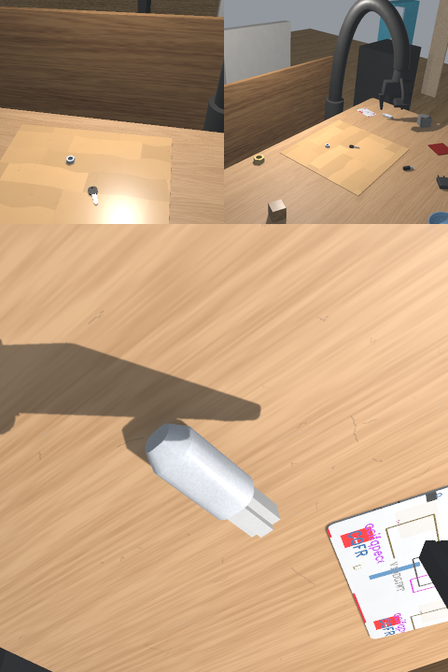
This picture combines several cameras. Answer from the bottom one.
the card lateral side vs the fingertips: Right
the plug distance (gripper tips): 3.5 centimetres
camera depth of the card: 16.3 centimetres
